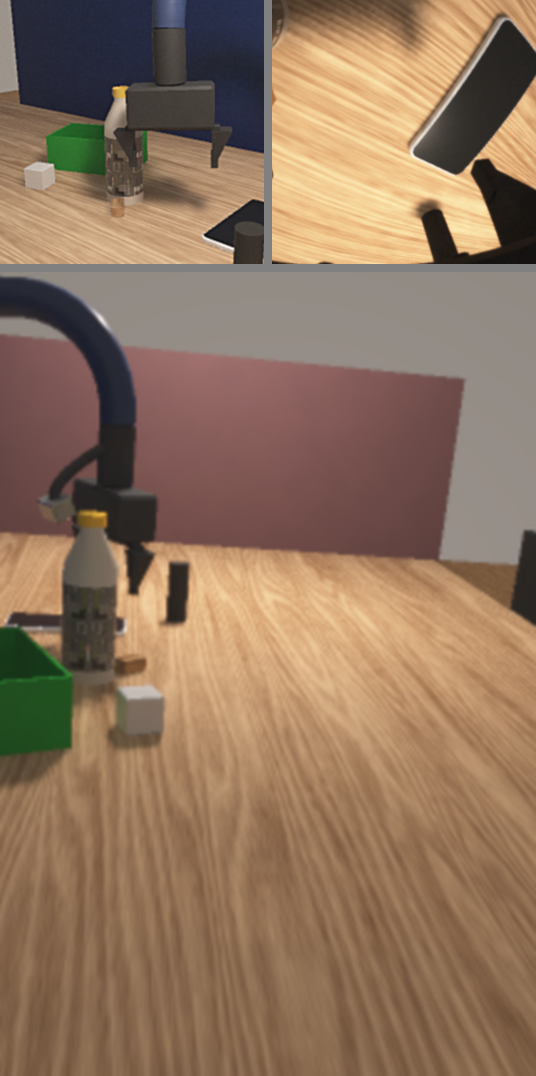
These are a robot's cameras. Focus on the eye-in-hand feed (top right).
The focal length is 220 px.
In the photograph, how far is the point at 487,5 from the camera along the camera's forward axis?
0.162 meters

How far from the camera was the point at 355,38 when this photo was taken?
0.153 m

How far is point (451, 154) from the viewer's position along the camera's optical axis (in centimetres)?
22.3

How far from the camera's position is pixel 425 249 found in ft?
1.110

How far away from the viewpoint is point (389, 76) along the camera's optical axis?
0.574ft

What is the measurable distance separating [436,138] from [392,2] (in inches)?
4.88

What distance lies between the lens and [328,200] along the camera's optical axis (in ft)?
0.761

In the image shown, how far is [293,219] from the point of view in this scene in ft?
0.787

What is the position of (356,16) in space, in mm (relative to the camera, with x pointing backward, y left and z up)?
(-144, 32, 85)

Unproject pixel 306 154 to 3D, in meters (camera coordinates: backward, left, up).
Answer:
(-0.194, 0.091, -0.022)

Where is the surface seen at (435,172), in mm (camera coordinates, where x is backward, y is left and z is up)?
(-243, -35, -45)

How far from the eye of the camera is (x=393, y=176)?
232mm

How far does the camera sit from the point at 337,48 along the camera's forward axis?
0.153 metres
